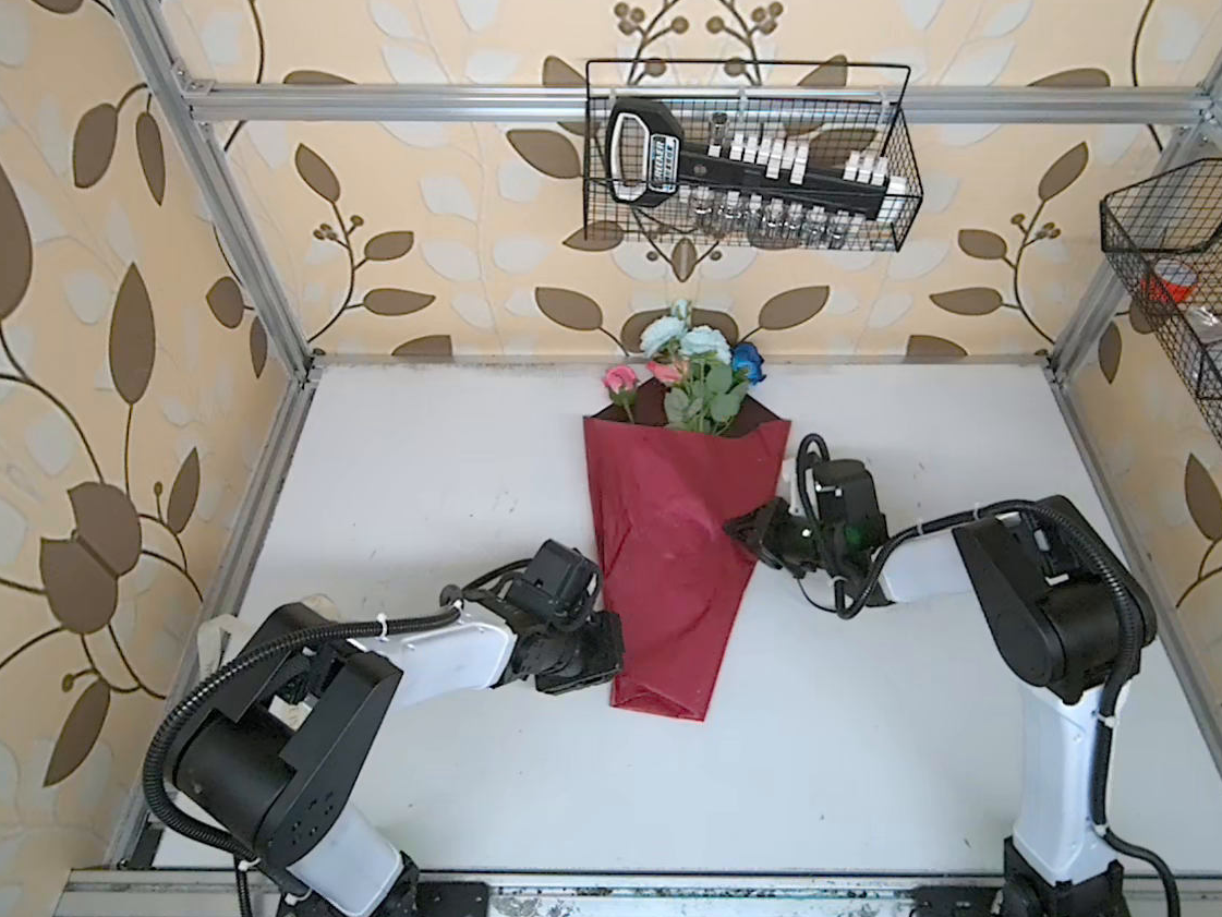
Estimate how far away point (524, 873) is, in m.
0.796
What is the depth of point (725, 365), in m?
1.155
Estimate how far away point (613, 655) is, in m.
0.817
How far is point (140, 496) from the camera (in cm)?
89.5
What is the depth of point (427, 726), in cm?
133.2
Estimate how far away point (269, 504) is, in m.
1.088
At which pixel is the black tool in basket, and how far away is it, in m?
(650, 159), 0.877 m
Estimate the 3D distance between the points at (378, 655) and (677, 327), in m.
0.774
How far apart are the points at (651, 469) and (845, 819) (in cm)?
45.4
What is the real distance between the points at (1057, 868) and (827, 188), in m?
0.652
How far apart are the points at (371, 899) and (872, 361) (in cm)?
97.1
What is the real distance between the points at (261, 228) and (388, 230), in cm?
17.5
